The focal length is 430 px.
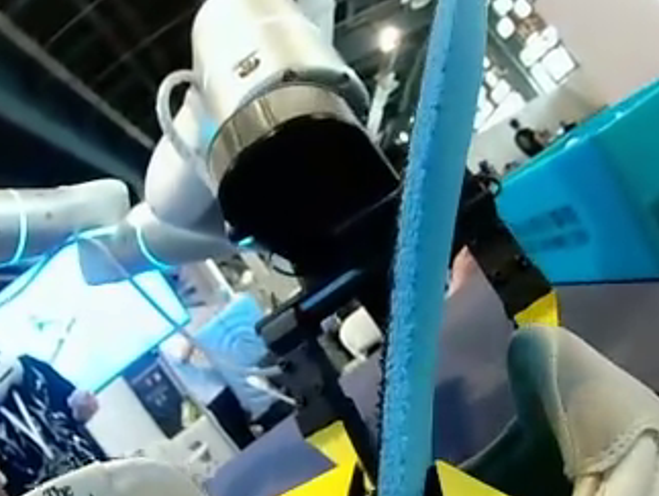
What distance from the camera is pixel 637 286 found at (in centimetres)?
31.4

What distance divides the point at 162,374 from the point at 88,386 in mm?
3074

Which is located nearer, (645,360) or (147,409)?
(645,360)

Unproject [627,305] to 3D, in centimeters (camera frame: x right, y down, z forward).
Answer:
(25.5, 4.3, 30.3)

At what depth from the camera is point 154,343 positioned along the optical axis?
5.742ft

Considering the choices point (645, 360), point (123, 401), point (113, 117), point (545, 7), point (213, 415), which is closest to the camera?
point (645, 360)

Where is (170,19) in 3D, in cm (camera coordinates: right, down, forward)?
(-226.3, -315.0, 501.4)

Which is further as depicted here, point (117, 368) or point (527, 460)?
point (117, 368)

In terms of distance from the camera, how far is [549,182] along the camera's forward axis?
0.38m

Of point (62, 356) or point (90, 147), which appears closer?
point (62, 356)

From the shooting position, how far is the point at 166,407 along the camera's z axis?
14.554 feet

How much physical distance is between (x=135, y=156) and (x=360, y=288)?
7445mm

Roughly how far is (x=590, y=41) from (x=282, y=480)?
21.191 ft

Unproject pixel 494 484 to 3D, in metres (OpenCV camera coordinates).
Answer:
(0.053, 0.077, 0.118)

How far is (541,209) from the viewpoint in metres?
0.42

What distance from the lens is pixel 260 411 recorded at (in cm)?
316.5

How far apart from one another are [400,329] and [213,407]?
3547mm

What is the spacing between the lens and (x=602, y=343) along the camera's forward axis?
0.929 feet

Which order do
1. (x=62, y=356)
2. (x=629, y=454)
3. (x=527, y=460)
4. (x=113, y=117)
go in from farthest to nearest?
(x=113, y=117)
(x=62, y=356)
(x=527, y=460)
(x=629, y=454)

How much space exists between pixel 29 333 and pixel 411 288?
6.803 feet

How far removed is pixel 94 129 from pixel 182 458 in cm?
476.9

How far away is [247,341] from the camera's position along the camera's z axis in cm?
304.8

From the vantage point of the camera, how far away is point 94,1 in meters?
4.00
